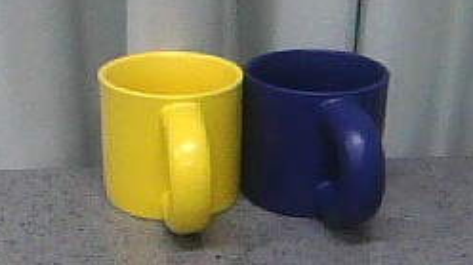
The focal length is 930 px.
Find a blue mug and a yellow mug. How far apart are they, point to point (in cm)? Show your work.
Blue mug: pixel (313, 101), depth ≈ 53.7 cm
Yellow mug: pixel (170, 103), depth ≈ 53.2 cm
Difference across the image ≈ 8.2 cm
Depth difference = 53.7 − 53.2 = 0.5 cm
Distance = √(difference across the image² + depth difference²) = √(8.2² + 0.5²) = 8.2 cm
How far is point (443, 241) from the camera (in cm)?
55.4
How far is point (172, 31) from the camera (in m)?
0.606
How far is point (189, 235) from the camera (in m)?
0.560
